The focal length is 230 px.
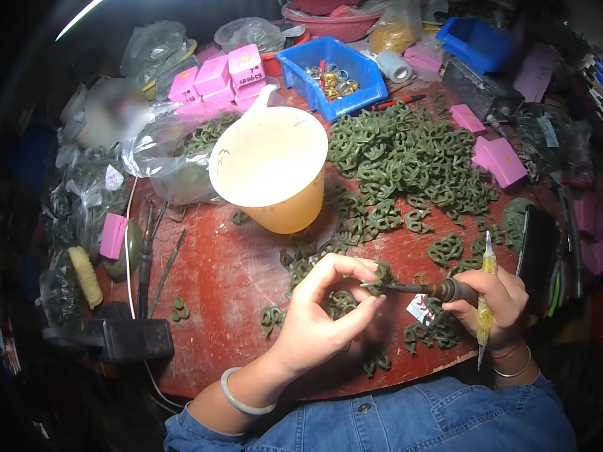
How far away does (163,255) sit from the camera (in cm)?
32.4

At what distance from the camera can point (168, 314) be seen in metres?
0.294

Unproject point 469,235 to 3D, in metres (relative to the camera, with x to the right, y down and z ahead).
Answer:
(0.240, 0.011, 0.271)

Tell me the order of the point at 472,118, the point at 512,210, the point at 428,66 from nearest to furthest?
the point at 512,210, the point at 472,118, the point at 428,66

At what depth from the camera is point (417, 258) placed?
27.2 centimetres

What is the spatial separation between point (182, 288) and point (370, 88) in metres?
0.426

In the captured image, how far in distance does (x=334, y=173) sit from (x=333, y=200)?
0.046 m

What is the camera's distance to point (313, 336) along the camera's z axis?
7.07 inches

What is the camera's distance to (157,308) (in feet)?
0.979

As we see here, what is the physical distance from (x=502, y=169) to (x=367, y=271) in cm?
28.5

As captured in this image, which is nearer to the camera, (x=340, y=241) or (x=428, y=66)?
(x=340, y=241)

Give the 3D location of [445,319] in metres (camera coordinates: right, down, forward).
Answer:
(0.174, 0.116, 0.227)

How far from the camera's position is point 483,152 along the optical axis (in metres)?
0.276

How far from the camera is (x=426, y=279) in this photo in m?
0.264

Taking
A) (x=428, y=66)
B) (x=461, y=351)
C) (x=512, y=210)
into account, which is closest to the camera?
(x=461, y=351)

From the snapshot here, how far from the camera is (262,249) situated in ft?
1.004

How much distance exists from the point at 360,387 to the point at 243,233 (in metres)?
0.255

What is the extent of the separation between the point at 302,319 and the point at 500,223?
326 mm

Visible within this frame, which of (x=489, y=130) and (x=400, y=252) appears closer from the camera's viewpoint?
(x=400, y=252)

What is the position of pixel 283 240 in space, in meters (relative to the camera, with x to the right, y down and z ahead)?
(-0.023, 0.019, 0.303)

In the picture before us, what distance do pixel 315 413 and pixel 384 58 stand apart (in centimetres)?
60.4

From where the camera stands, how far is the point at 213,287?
298mm

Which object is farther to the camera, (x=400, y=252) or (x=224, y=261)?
(x=224, y=261)
